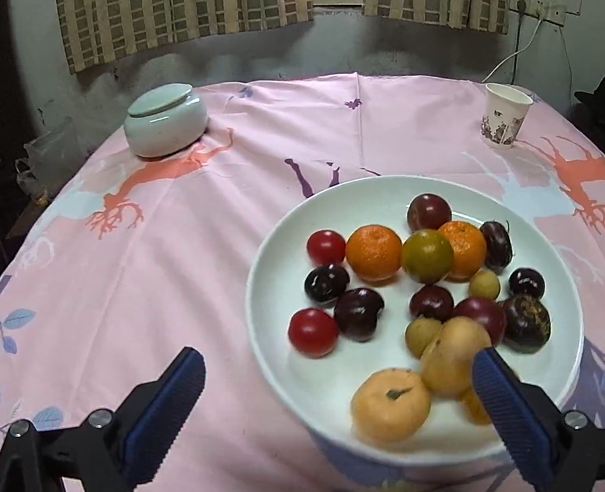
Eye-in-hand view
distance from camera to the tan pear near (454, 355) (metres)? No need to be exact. It's about 0.16 metres away.
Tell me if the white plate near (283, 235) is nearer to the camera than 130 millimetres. no
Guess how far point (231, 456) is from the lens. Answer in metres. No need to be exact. Approximately 0.18 metres.
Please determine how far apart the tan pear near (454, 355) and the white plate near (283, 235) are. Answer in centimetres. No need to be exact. Around 16 centimetres.
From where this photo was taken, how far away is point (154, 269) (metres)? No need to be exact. Depth: 0.30 metres.
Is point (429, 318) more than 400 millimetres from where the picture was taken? no
